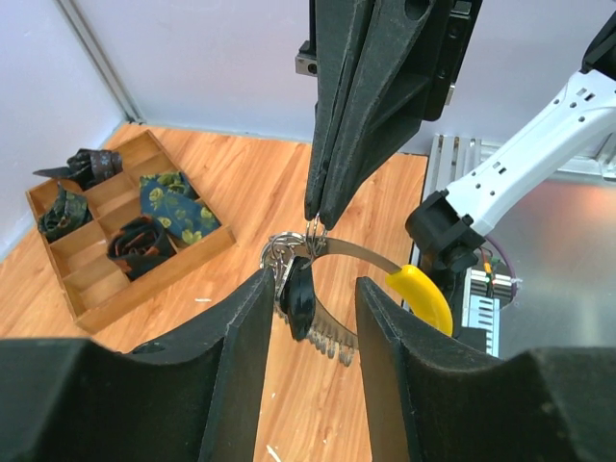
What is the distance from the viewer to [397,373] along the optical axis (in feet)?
0.232

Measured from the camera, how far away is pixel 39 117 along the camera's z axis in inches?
28.55

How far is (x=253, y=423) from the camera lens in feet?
0.360

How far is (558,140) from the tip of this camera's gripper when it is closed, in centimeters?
36.7

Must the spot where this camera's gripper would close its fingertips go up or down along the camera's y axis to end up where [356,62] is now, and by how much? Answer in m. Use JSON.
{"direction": "up", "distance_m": 0.080}

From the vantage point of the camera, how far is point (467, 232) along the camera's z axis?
1.416 feet

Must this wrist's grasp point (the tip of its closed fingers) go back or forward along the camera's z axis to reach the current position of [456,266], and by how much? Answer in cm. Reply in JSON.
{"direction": "forward", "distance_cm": 30.5}

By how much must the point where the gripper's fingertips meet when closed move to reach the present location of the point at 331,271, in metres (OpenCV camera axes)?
(0.028, 0.040, 0.440)

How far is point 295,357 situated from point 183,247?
276 mm

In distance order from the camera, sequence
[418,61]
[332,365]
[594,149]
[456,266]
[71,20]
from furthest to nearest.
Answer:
[71,20] > [594,149] > [332,365] > [456,266] > [418,61]

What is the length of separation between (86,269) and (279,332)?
33.0 cm

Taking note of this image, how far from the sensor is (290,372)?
0.504 meters

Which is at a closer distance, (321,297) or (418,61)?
(418,61)

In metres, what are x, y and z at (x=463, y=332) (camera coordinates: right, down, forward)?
(0.203, 0.133, 0.508)

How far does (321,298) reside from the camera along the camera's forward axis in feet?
1.845

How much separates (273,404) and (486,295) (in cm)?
33.2

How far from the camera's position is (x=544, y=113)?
0.402 meters

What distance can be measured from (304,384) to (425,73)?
0.429 metres

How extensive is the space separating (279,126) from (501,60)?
1.483 ft

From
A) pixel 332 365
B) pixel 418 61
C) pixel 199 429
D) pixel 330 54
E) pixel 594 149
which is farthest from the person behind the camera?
pixel 594 149

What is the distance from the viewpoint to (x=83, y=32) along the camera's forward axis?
2.502 feet

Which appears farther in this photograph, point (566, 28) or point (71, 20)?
point (71, 20)

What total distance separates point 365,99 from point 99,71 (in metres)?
0.911

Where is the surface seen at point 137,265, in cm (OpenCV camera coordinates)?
(-26.4, 4.6, 55.9)

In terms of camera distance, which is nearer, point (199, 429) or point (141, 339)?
point (199, 429)

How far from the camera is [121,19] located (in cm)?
73.4

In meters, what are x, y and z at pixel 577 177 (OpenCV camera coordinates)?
(0.459, -0.099, 0.648)
